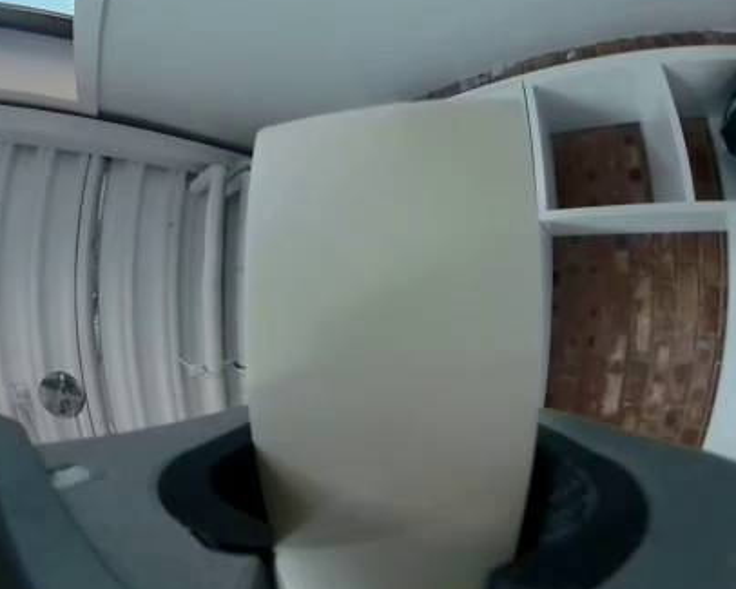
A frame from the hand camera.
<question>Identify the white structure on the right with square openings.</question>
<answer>It is a white shelving unit with open compartments.</answer>
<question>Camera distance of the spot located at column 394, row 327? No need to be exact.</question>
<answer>0.07m</answer>
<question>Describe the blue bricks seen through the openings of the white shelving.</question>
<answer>The bricks behind the white shelving are reddish-brown, not blue.</answer>
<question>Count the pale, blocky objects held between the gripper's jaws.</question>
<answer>Just one.</answer>
